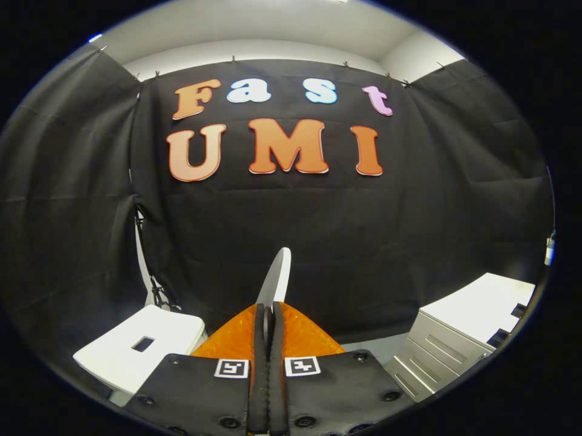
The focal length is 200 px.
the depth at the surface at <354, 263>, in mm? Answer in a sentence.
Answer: It's about 1032 millimeters away.
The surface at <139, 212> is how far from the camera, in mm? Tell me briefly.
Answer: 903 millimeters or so.
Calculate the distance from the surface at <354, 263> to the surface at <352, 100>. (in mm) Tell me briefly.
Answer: Looks like 1105 millimeters.
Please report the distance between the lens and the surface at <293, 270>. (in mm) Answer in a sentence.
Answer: The camera is 1009 millimeters from the surface at <293, 270>.
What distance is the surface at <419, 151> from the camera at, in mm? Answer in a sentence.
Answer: It's roughly 1020 millimeters from the lens.
